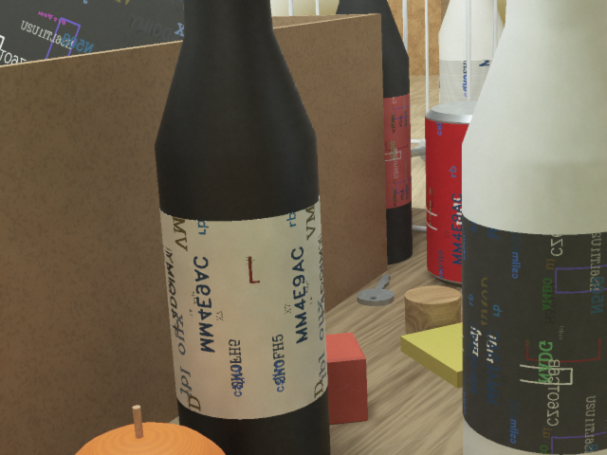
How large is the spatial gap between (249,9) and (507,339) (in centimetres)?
14.1

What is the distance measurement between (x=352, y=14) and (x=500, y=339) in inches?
13.42

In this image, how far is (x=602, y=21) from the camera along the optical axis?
0.959 feet

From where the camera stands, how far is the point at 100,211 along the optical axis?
1.248 feet

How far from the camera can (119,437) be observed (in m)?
0.296

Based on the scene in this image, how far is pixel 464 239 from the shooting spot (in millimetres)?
319

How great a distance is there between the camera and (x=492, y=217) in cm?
30.1

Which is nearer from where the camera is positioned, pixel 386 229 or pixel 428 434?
pixel 428 434

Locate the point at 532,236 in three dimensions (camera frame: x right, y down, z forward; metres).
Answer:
(0.071, 0.003, 0.293)

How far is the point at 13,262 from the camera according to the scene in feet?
1.122

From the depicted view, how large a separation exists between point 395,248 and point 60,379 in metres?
0.327

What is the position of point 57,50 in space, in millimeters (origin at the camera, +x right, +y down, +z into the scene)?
(-135, -97, 517)

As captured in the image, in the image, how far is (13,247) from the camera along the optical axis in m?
0.341

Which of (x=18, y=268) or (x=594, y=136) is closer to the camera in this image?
(x=594, y=136)

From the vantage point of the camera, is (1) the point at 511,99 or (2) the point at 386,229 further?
(2) the point at 386,229

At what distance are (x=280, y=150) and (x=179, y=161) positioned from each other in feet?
0.115

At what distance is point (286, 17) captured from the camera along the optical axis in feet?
2.043

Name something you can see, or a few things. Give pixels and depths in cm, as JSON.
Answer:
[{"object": "cylinder", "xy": [432, 308], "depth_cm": 51.0}]
